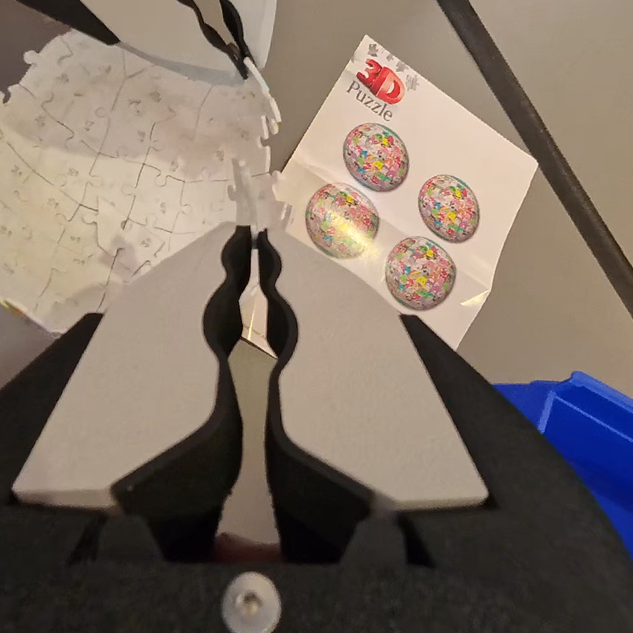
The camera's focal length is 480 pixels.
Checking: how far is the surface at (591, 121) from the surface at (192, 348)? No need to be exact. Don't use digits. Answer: Thirty-nine centimetres
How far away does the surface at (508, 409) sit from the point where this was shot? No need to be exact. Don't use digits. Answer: Eight centimetres
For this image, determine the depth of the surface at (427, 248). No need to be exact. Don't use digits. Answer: Thirty-one centimetres
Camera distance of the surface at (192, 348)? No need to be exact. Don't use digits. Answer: Eight centimetres
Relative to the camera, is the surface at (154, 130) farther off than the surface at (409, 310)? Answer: Nope
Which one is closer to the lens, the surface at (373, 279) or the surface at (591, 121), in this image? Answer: The surface at (373, 279)
